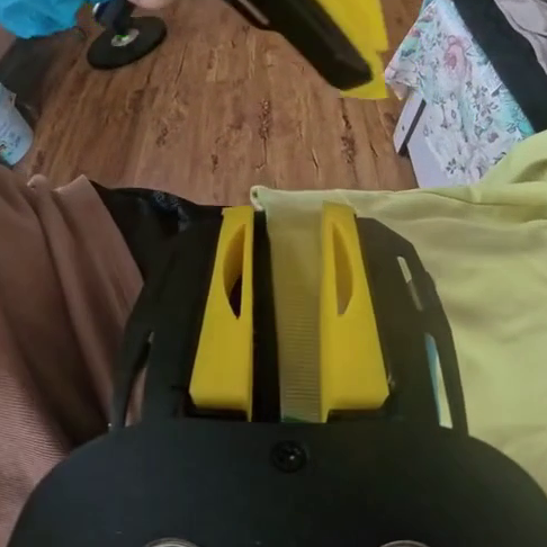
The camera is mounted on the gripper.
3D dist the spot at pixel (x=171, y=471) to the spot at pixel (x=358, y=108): 131 cm.
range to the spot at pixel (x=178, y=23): 136 cm.
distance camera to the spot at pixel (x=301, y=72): 118 cm.
